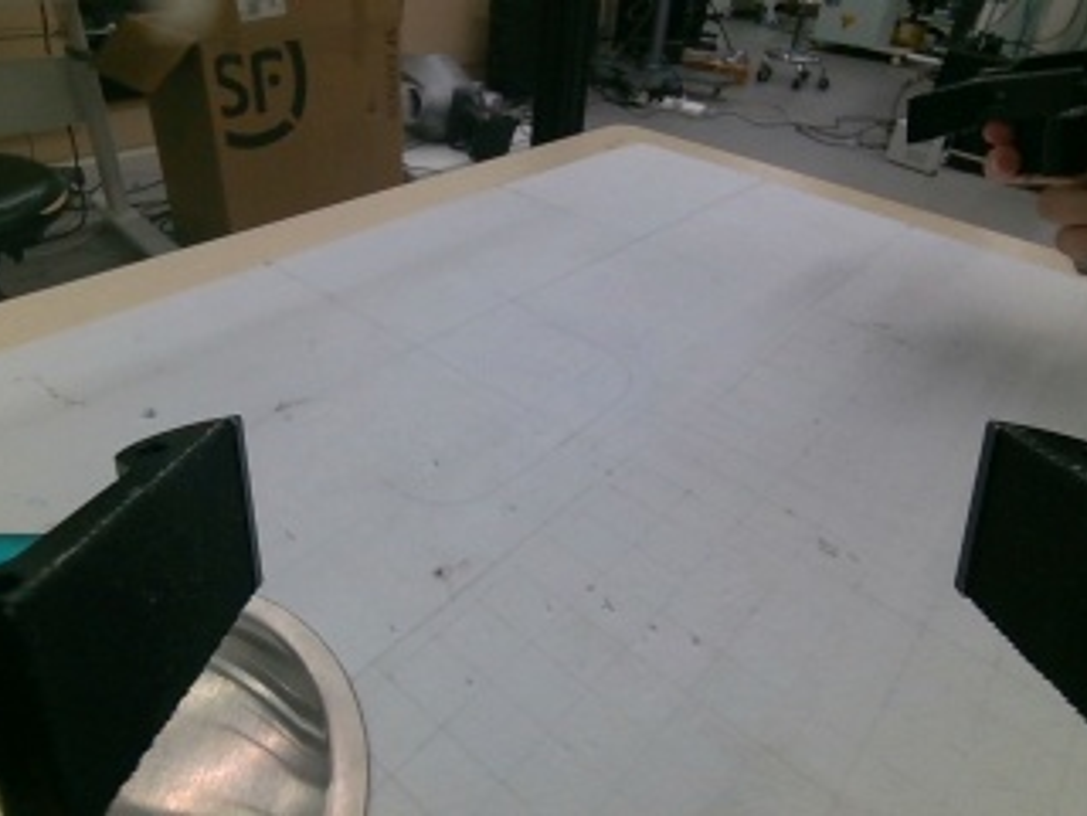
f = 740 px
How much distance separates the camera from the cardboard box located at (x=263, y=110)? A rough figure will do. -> 62 inches
